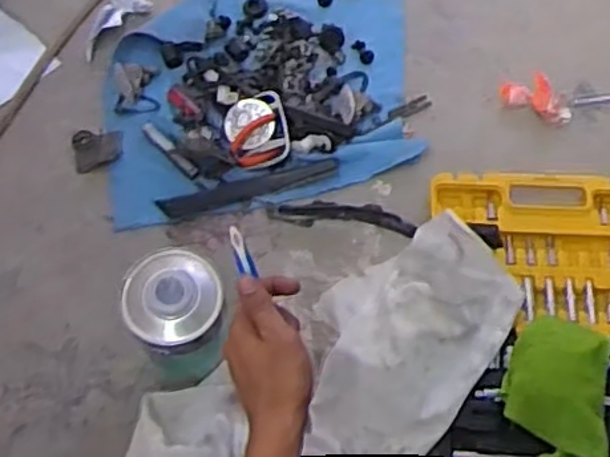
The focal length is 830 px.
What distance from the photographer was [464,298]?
0.911 meters

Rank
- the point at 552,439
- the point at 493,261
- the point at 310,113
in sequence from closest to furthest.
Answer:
the point at 552,439
the point at 493,261
the point at 310,113

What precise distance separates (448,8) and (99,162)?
0.519 m

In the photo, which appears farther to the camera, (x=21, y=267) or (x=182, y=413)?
(x=21, y=267)

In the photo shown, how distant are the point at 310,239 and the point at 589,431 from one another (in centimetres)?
37.6

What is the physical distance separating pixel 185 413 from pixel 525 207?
46.6 centimetres

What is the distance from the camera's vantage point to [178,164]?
105.5 cm

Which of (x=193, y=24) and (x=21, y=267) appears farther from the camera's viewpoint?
(x=193, y=24)

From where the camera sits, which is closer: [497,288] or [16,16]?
[497,288]

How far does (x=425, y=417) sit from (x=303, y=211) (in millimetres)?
293

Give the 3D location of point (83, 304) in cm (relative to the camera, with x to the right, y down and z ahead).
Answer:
(-26.0, 9.0, 96.8)

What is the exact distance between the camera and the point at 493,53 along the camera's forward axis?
112.2cm

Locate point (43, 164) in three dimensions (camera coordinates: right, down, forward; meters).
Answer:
(-0.335, -0.083, 1.054)

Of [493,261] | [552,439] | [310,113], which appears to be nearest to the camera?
[552,439]

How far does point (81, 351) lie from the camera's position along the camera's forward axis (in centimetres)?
92.8

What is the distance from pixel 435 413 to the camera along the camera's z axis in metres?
0.866

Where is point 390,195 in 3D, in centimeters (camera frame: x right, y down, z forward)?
(10.5, -4.0, 102.9)

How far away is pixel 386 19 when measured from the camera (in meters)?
1.148

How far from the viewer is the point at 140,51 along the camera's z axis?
1.113 meters

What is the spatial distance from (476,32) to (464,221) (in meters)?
0.321

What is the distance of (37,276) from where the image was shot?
0.992 m

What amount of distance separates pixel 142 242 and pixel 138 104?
197mm

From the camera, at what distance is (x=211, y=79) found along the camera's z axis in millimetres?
1090
